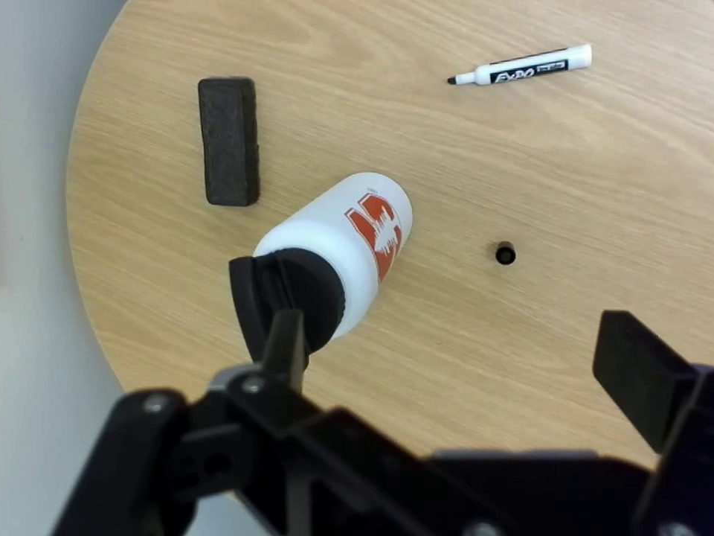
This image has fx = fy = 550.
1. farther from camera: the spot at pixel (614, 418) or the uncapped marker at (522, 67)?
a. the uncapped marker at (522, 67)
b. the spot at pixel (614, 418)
b
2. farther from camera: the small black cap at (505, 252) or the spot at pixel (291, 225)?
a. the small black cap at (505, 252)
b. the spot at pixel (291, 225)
a
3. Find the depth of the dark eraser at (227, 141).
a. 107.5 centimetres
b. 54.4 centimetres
b
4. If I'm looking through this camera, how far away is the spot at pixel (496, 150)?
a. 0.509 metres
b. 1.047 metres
a
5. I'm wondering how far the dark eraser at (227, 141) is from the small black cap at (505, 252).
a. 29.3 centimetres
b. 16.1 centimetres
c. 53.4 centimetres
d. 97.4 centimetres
a
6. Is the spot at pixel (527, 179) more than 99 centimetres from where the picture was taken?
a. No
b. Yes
a
